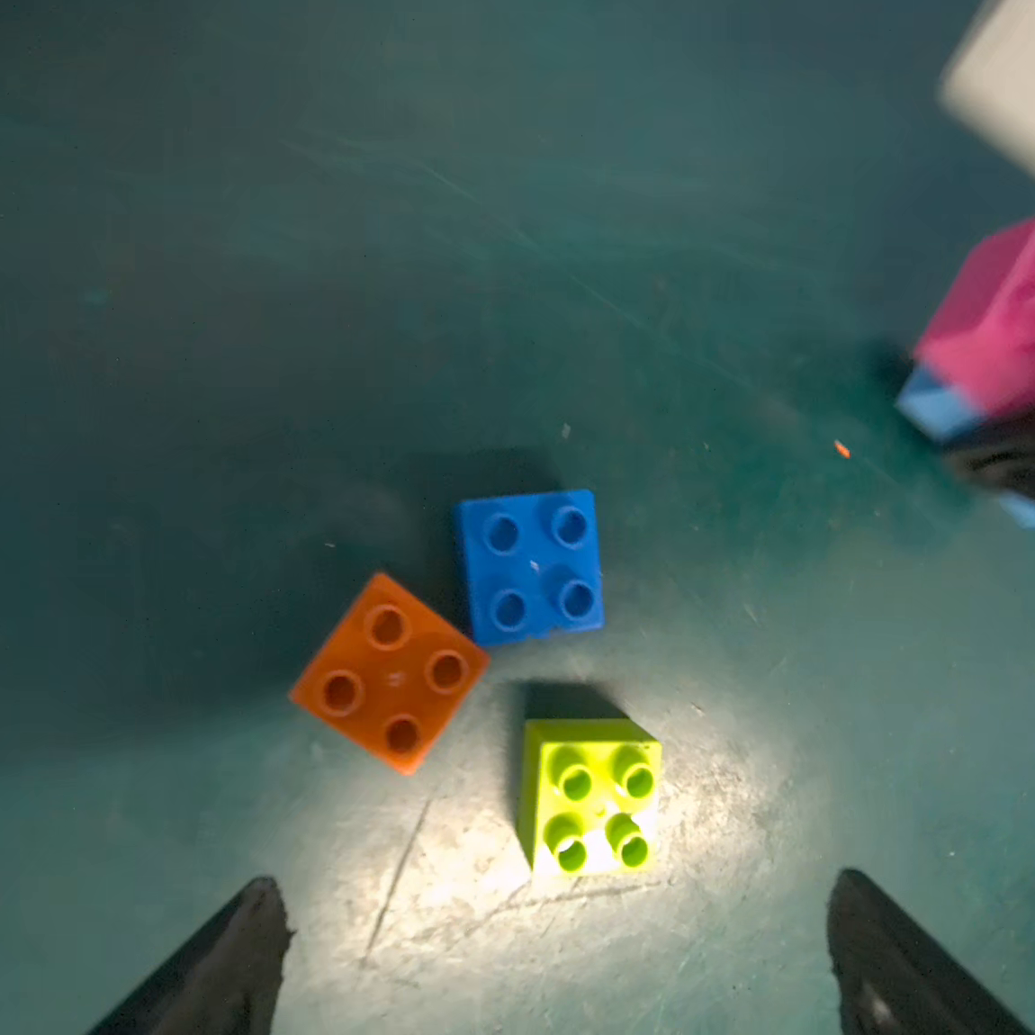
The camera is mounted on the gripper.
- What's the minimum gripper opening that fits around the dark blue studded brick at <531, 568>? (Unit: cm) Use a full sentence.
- The real width of the dark blue studded brick at <531, 568> is roughly 3.1 cm.
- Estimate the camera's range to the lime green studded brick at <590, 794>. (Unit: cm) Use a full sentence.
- In camera coordinates, the lime green studded brick at <590, 794> has a depth of 14.1 cm.
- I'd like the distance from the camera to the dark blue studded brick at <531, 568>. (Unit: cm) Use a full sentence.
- The z-distance from the camera to the dark blue studded brick at <531, 568> is 13.8 cm.
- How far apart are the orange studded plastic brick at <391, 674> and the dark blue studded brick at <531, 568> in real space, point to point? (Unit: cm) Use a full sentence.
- Going straight from the orange studded plastic brick at <391, 674> to the dark blue studded brick at <531, 568> covers 3.7 cm.
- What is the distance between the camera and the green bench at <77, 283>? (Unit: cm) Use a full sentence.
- The estimated depth of the green bench at <77, 283> from the camera is 12.8 cm.
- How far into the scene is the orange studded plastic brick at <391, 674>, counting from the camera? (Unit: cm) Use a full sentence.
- Looking through the camera, the orange studded plastic brick at <391, 674> is about 13.0 cm away.
